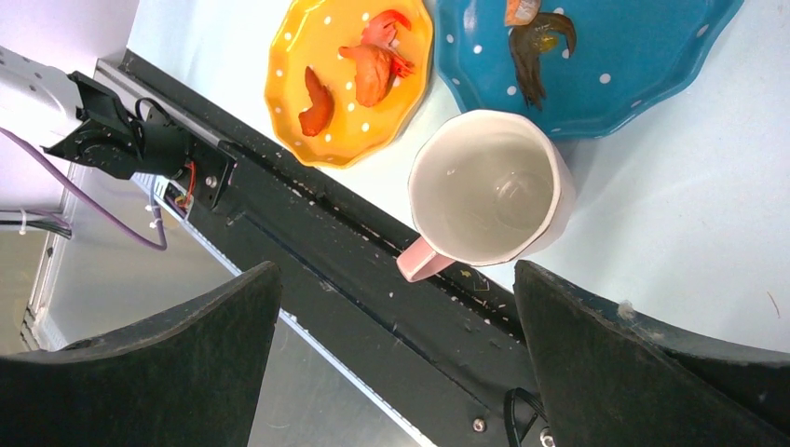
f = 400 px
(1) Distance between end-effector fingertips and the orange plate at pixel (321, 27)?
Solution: 34.7 cm
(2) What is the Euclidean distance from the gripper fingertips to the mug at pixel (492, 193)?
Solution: 17.3 cm
